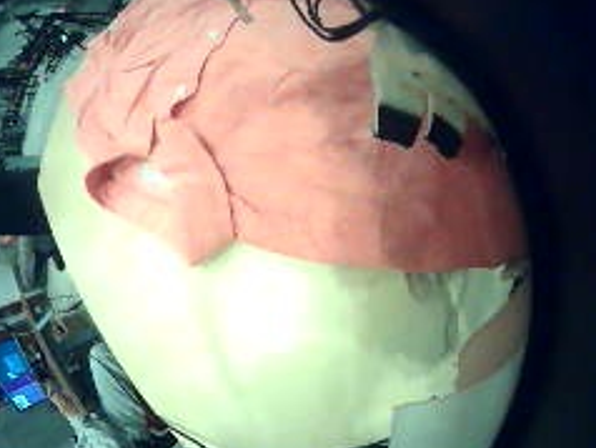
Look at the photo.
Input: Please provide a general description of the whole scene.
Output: A wide-angle camera looks onto a pale surface that is partly covered by a wrinkled, pinkish-red piece of fabric. Two small black rectangular patches are visible toward the upper right, and a dark cable is at the top. Part of a person and a lit blue screen appear at the lower left.
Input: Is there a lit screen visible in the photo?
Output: Yes, there is.
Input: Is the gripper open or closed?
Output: The state of the gripper cannot be determined clearly from this photo.
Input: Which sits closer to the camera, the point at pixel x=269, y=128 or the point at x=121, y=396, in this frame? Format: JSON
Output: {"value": "point at pixel x=269, y=128"}
